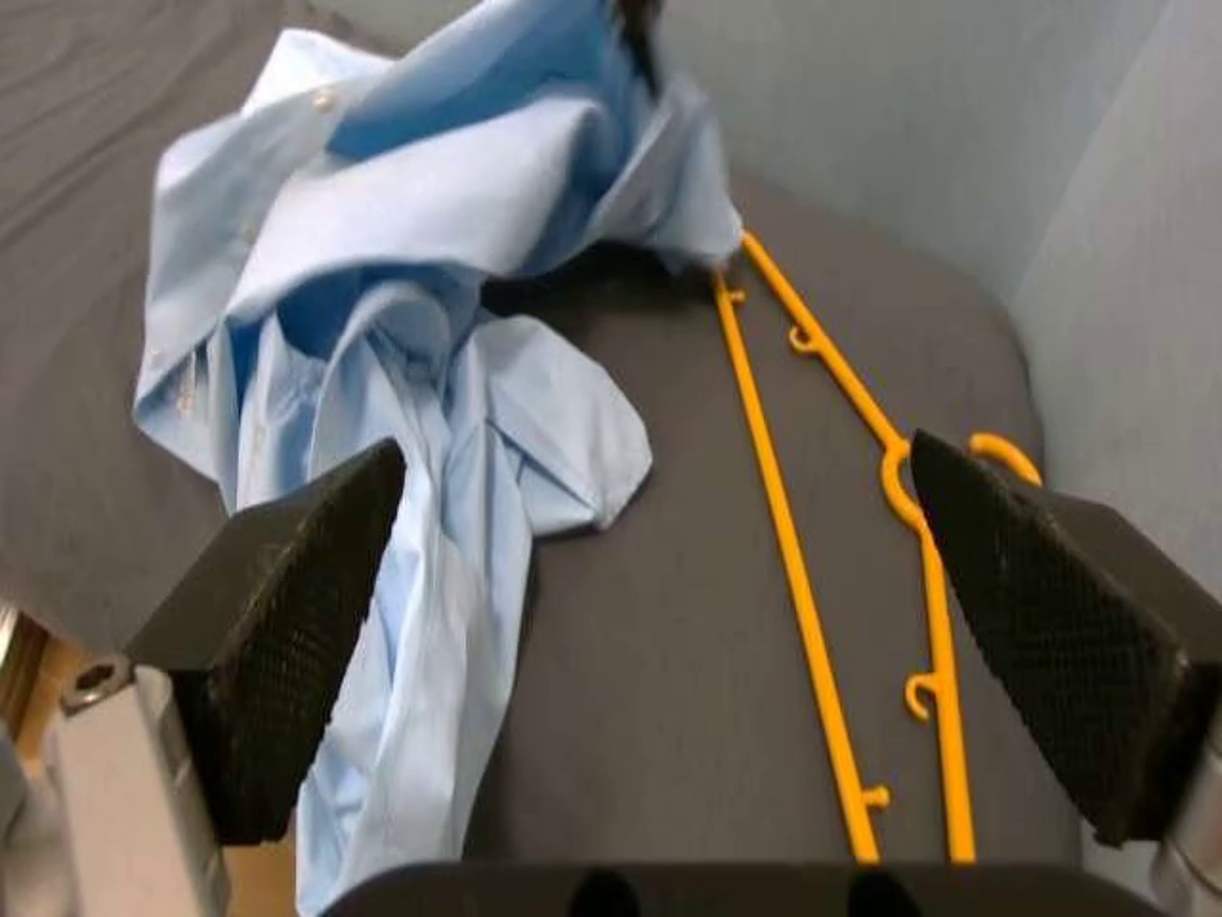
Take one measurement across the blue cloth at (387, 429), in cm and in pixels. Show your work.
True size ≈ 32.1 cm
Edge pixels: (146, 335), (612, 518)
Size in the image = √((612 - 146)² + (518 - 335)²) = 501 px
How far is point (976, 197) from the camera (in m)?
0.607
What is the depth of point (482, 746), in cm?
28.7
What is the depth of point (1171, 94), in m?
0.445
